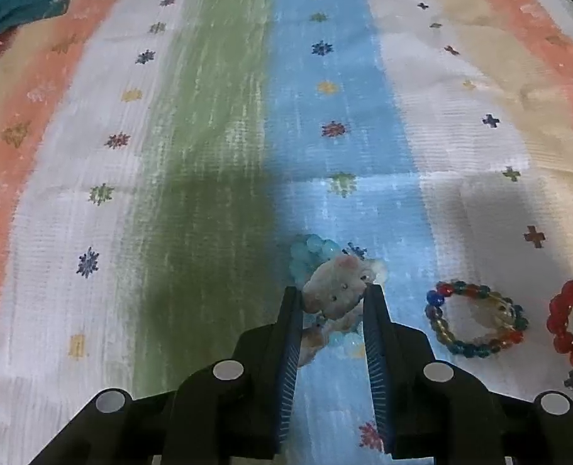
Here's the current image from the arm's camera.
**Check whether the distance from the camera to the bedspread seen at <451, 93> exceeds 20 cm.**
Yes

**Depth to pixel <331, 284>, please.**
11.8 cm

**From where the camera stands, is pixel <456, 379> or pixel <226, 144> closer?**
Pixel <456, 379>

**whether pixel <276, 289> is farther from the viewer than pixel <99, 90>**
No

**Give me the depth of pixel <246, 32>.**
38.2 cm

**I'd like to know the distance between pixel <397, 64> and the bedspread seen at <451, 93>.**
6.4 cm

